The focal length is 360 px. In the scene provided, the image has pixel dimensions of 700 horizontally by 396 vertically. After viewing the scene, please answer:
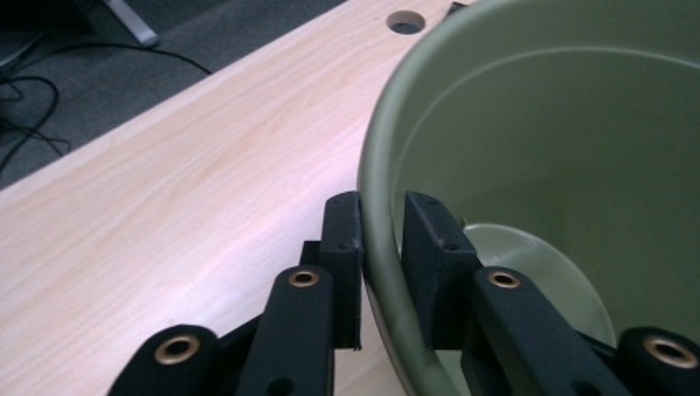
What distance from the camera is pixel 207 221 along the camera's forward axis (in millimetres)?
318

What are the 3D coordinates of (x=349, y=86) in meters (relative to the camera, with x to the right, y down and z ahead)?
(-0.001, -0.124, 0.397)

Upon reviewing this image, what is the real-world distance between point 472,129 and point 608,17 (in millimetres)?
80

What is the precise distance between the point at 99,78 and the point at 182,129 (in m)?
1.351

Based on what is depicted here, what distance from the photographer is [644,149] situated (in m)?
0.197

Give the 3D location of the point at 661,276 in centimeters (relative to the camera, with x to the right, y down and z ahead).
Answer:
(17.8, 4.5, 20.4)

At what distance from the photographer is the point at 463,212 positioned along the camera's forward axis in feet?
0.754

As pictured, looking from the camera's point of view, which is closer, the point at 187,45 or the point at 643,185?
the point at 643,185

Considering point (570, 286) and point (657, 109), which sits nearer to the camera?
point (657, 109)

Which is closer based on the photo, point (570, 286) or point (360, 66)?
point (570, 286)

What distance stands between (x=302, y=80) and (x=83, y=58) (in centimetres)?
152.2

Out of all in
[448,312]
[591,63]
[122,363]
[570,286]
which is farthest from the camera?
[122,363]

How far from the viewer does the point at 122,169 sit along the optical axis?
347mm

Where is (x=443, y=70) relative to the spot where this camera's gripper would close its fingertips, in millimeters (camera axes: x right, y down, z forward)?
(34, -67, 53)

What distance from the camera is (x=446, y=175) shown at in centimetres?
20.8

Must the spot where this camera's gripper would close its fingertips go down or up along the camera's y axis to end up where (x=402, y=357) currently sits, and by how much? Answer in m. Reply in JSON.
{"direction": "down", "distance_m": 0.030}

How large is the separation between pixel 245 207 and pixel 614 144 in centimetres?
27.7

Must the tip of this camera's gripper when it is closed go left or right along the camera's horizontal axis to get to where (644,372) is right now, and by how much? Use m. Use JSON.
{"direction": "right", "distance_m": 0.034}

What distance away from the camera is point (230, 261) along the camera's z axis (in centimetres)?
30.0

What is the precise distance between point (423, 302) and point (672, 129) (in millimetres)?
194

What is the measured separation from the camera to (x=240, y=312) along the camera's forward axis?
0.915 feet

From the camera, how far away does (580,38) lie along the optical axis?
7.09 inches

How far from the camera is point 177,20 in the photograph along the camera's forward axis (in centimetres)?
152.6

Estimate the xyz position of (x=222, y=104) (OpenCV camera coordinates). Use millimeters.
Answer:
(-138, -101, 386)

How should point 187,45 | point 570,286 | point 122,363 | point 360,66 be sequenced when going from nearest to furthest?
point 570,286 < point 122,363 < point 360,66 < point 187,45

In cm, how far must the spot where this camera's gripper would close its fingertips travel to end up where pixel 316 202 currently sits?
21.6

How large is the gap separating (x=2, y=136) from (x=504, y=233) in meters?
1.692
